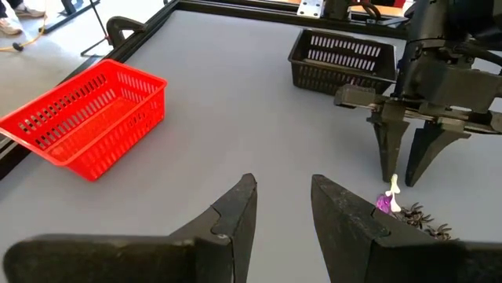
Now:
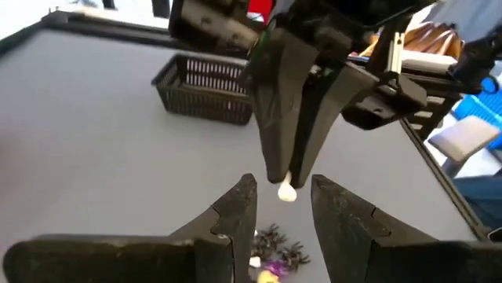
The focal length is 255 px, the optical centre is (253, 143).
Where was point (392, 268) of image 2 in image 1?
on the gripper
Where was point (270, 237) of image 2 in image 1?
[415, 215]
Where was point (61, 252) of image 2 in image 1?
on the gripper
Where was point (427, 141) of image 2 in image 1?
out of view
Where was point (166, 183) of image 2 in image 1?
[307, 154]
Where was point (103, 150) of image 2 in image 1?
[248, 120]
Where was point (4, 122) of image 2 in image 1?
[168, 92]
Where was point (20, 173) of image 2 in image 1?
[189, 134]
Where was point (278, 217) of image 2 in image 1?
[419, 197]
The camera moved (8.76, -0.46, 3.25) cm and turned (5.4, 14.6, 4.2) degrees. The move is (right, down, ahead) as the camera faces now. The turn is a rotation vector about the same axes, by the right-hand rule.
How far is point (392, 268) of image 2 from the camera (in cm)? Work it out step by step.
Match in image 1: it moves with the camera, so can't triangulate
Depth by eye ≈ 5.0 cm
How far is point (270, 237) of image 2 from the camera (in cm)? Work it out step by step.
Match in image 1: (415, 215)
Lens distortion: small
With the camera's turn undone = (415, 215) rotated by (-5.4, -14.6, -4.2) degrees = (343, 223)
Parallax in x = 343 - 270 = 73 px
Pixels from centre = 343 - 253 = 90 px
Depth = (focal length · move right - pixels from centre · move ahead) / parallax = (255 · 8.76 - 90 · 3.25) / 73 = (2233.8 - 292.5) / 73 = 1941.3 / 73 = 26.6 cm
